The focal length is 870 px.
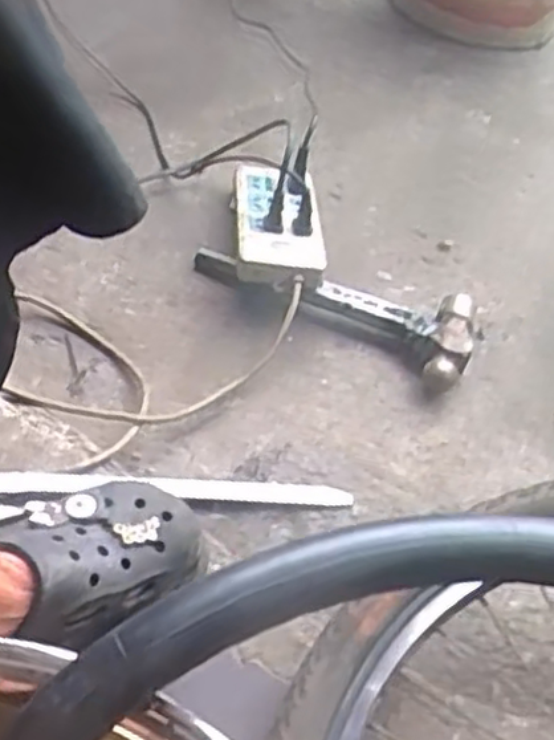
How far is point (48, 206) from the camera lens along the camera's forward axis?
15.72 inches

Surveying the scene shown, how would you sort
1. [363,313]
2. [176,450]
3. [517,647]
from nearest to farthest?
[517,647] < [176,450] < [363,313]

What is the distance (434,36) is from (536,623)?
3.041 ft

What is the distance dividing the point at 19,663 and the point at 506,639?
1.228 feet

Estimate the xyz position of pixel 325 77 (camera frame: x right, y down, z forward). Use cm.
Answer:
(6.2, -39.0, 118.2)

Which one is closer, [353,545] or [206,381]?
[353,545]

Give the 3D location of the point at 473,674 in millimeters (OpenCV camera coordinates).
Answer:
(136, 213, 628)

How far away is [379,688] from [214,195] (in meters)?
0.591

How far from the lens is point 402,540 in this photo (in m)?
0.444

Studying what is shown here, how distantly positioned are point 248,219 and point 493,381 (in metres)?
0.292

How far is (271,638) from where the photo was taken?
597 millimetres

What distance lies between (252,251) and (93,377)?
0.686ft

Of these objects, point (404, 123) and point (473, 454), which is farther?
point (404, 123)

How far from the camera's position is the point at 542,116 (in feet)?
3.809

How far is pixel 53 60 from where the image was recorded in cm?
34.9

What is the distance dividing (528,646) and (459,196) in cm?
55.9

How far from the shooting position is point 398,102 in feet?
3.884

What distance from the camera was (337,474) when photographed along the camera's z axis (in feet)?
2.439

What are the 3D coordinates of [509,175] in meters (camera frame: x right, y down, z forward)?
(0.274, -0.231, 1.078)

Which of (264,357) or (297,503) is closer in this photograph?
(297,503)

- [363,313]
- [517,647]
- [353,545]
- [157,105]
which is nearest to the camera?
[353,545]

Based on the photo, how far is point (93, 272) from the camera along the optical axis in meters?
0.876

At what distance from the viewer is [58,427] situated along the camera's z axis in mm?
708
